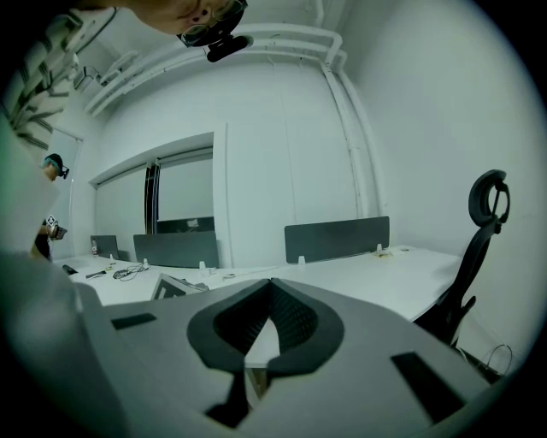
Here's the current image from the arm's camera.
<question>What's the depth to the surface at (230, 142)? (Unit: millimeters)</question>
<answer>881 millimeters</answer>
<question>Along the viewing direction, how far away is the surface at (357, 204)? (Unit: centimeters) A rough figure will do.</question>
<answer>89 centimeters</answer>
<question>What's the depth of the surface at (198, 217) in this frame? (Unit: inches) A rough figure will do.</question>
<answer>40 inches</answer>
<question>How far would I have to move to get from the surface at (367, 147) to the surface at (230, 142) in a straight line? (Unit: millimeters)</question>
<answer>1159 millimeters</answer>
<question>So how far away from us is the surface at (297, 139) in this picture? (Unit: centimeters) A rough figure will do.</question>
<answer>90 centimeters</answer>
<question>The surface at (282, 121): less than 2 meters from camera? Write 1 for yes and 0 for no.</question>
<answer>1</answer>
